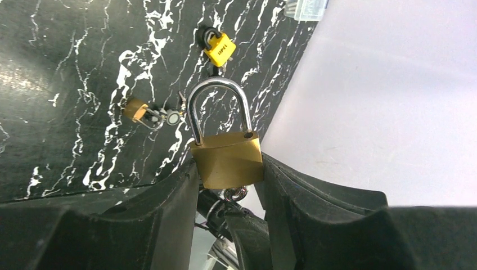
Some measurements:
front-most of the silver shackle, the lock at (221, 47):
The silver shackle
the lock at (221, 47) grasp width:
61 mm
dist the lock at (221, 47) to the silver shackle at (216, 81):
297 mm
